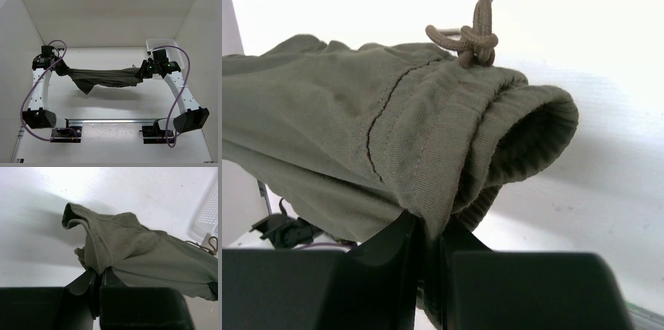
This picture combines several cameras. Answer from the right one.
- sensor-to-ribbed waistband located at (450, 131) distance (cm): 10.9
- measured depth of point (547, 194) (cm): 34.7
- point (570, 16) observed depth (cm): 27.6
- depth reading for point (552, 150) (cm): 15.8
- point (645, 207) z-depth (cm): 29.2
- farther item, point (654, 230) vs point (527, 170): point (654, 230)
- point (570, 16) to the ribbed waistband located at (450, 131) straight line (cm): 25.4
- depth at point (615, 114) (cm): 28.0
